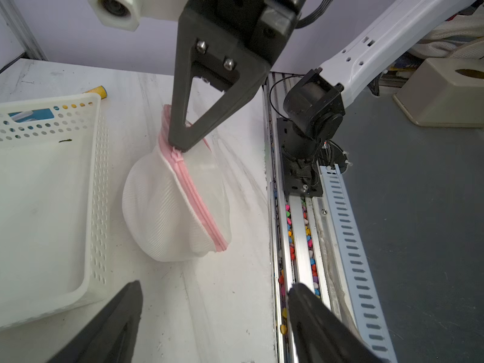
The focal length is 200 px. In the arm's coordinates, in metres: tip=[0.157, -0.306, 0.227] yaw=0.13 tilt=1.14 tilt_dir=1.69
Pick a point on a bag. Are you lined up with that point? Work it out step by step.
Bag: at (175, 202)
Where the gripper would land if lowered straight down: (214, 330)
Offset right in the image ≈ -0.033 m
Offset up in the image ≈ 0.066 m
Image right, in the arm's axes = (cos(yaw), sin(yaw)) = (cos(0.13), sin(0.13)) = (0.992, 0.130)
Image up, in the arm's axes = (-sin(yaw), cos(yaw)) = (-0.130, 0.992)
Move = offset right · image right + offset up · image up = -0.033 · (0.992, 0.130) + 0.066 · (-0.130, 0.992) = (-0.041, 0.061) m
Goal = tip + move = (0.157, -0.306) + (-0.041, 0.061) = (0.116, -0.245) m
Distance to move = √((-0.041)² + 0.061²) = 0.073 m
Lined up (within 0.02 m)? 0.073 ≥ 0.02, so no
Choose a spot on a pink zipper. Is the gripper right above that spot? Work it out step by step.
Pink zipper: at (173, 155)
Where the gripper would land if lowered straight down: (214, 330)
Offset right in the image ≈ -0.032 m
Offset up in the image ≈ 0.085 m
Image right, in the arm's axes = (cos(yaw), sin(yaw)) = (cos(0.13), sin(0.13)) = (0.992, 0.130)
Image up, in the arm's axes = (-sin(yaw), cos(yaw)) = (-0.130, 0.992)
Move = offset right · image right + offset up · image up = -0.032 · (0.992, 0.130) + 0.085 · (-0.130, 0.992) = (-0.043, 0.080) m
Goal = tip + move = (0.157, -0.306) + (-0.043, 0.080) = (0.114, -0.226) m
Distance to move = √((-0.043)² + 0.080²) = 0.091 m
Lined up (within 0.02 m)? 0.091 ≥ 0.02, so no
